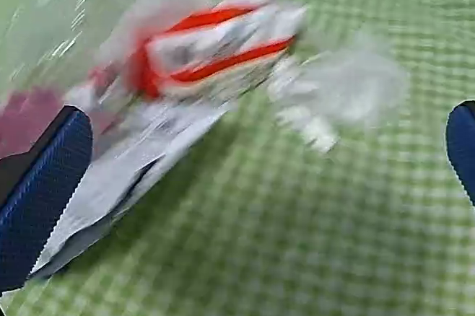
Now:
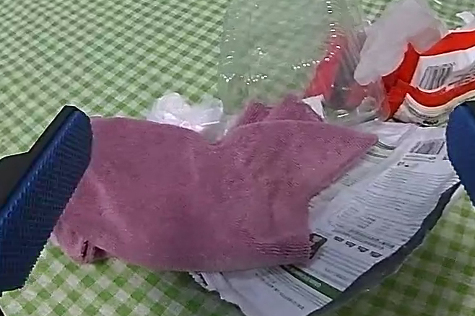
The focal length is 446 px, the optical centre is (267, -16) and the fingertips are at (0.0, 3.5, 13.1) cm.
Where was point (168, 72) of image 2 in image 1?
out of view
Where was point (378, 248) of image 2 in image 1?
[88, 217]
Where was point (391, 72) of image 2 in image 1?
[131, 55]
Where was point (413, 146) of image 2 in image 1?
[158, 124]
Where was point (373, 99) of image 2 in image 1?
[124, 82]
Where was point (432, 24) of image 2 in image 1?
[170, 6]
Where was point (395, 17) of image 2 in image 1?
[141, 1]
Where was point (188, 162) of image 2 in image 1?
out of view
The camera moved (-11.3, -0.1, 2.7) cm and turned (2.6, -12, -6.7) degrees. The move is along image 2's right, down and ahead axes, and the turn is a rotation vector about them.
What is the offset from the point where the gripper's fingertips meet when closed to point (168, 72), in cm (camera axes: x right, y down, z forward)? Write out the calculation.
In image 1: out of view, so can't triangulate
Depth by eye ≈ 36.7 cm
Right of the camera ≈ -8.4 cm
Down from the camera ≈ 7.5 cm
From the fingertips = (right, down, depth) - fingertips = (-8.4, 7.5, 36.7) - (0.0, 3.5, 13.1) = (-8.4, 4.0, 23.6) cm
If I closed now, would that point be between the fingertips? no
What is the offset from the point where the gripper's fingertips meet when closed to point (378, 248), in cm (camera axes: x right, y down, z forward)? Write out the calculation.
In image 1: (88, 217)
Lens distortion: too large to triangulate
Depth by eye ≈ 17.0 cm
Right of the camera ≈ 5.0 cm
Down from the camera ≈ 11.8 cm
From the fingertips = (right, down, depth) - fingertips = (5.0, 11.8, 17.0) - (0.0, 3.5, 13.1) = (5.0, 8.3, 3.9) cm
If I closed now, would that point be between the fingertips? no
